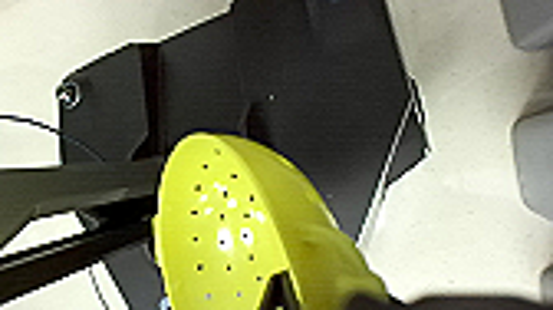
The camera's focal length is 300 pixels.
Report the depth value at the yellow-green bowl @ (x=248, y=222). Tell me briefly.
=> Depth: 20.7 cm.
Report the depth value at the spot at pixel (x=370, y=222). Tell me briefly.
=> Depth: 40.0 cm.
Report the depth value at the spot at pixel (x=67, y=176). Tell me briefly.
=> Depth: 20.3 cm.
